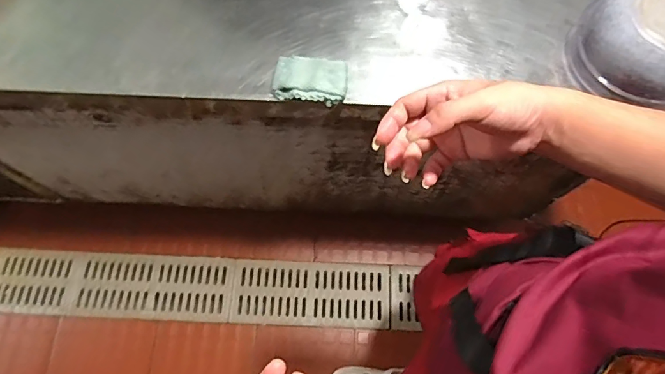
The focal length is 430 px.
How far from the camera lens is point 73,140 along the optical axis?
2.968 feet

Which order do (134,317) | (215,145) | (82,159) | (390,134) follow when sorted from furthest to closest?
(134,317)
(82,159)
(215,145)
(390,134)

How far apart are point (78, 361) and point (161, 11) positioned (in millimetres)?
1088

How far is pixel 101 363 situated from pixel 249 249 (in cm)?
54.7

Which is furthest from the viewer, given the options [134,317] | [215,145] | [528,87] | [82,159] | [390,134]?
[134,317]

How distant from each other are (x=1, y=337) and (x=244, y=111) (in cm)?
122.8

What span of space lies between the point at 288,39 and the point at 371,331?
95.1cm

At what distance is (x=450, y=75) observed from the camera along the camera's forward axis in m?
0.726

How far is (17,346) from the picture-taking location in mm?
1353

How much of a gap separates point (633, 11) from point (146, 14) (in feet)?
2.606

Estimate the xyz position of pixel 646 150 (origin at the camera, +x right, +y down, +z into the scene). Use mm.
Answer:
(270, -31, 371)

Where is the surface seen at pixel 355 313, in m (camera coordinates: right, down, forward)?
(0.072, 0.403, 1.374)

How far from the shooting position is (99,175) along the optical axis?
1088 mm

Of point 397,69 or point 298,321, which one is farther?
point 298,321

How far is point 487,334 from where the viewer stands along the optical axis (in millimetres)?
367

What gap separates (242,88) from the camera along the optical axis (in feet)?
2.339

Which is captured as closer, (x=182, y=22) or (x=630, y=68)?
(x=630, y=68)

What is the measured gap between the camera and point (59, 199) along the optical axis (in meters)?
1.278

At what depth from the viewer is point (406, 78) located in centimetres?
73.3

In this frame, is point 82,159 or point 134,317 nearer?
point 82,159

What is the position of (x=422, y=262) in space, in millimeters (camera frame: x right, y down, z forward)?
(298, 251, 1433)

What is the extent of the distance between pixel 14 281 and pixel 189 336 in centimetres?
60.5

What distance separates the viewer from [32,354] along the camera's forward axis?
1359 mm
